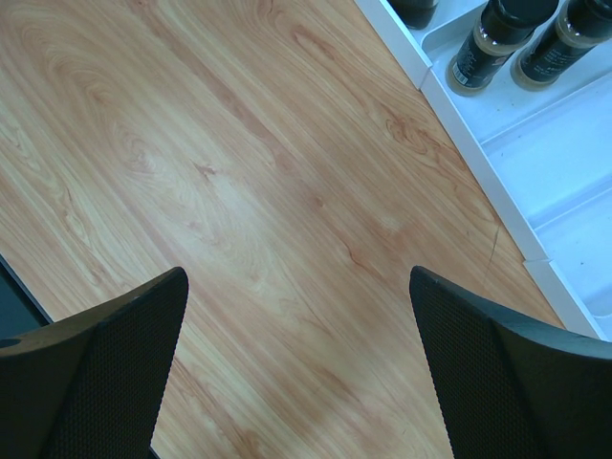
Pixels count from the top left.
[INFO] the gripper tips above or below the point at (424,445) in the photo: above
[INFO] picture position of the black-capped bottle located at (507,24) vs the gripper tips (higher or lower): higher
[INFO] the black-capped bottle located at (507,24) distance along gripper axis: 17 cm
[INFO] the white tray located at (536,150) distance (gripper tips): 29 cm
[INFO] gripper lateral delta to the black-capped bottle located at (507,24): right 13 cm
